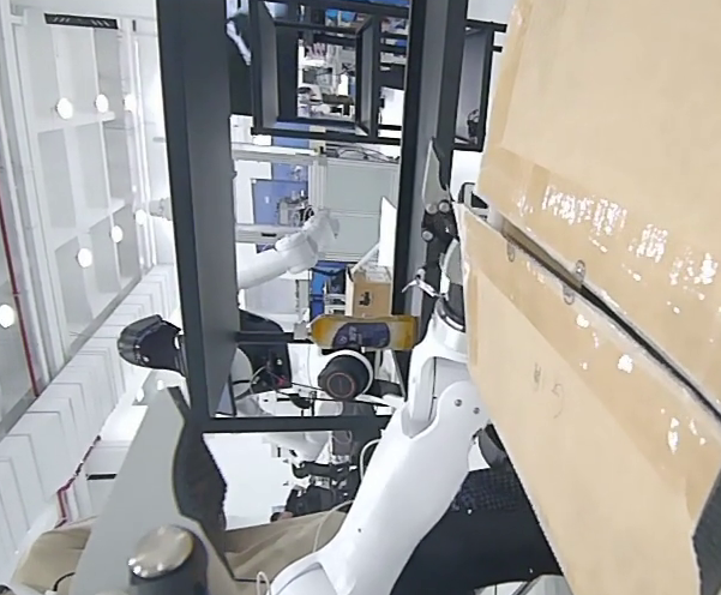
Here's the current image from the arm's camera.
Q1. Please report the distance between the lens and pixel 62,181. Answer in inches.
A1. 211.9 in.

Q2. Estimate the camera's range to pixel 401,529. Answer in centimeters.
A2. 57.3 cm.

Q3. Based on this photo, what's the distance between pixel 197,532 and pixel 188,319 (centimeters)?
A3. 78.4 cm.

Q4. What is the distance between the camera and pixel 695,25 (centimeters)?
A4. 14.5 cm.

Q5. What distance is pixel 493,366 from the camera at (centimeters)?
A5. 31.3 cm.

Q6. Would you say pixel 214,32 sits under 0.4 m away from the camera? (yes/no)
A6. No.

